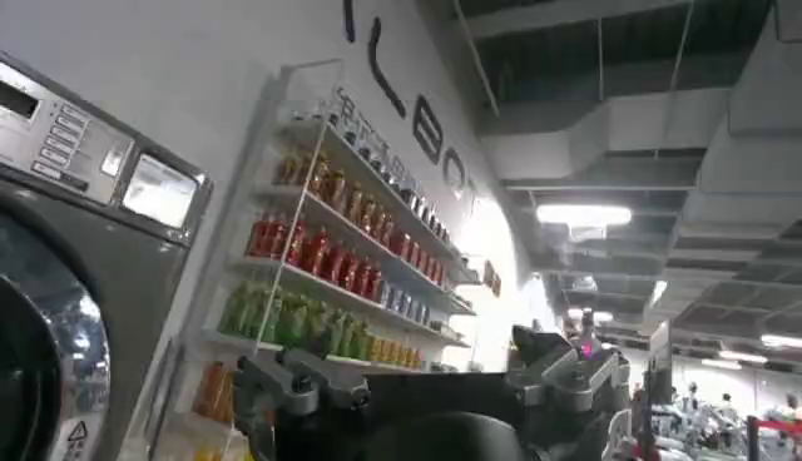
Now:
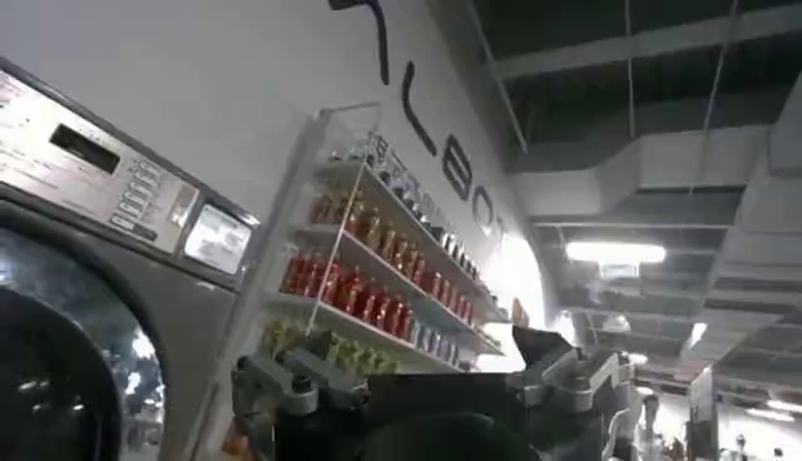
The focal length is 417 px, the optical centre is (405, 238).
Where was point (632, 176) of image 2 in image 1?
[600, 138]
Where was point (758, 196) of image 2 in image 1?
[717, 157]
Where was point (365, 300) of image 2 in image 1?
[332, 262]
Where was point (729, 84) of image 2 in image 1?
[695, 45]
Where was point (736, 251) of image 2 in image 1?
[696, 211]
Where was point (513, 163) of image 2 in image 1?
[484, 125]
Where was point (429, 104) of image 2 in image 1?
[397, 63]
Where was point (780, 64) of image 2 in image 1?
[743, 25]
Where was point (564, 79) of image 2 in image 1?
[535, 39]
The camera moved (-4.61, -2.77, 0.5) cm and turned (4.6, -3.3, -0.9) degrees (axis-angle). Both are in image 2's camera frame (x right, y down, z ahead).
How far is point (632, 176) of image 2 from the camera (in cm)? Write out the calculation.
Same point in image 1: (600, 138)
Lens distortion: small
With the camera's turn undone = (600, 138) rotated by (-4.6, 3.3, 0.9) degrees = (628, 174)
Disparity in x = 628 - 632 = -4 px, too small to triangulate
Depth by eye ≈ 514.9 cm
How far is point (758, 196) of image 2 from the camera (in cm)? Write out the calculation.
Same point in image 1: (717, 157)
Lens distortion: small
With the camera's turn undone = (717, 157) rotated by (-4.6, 3.3, 0.9) degrees = (753, 194)
Disparity in x = 753 - 758 = -5 px, too small to triangulate
Depth by eye ≈ 431.6 cm
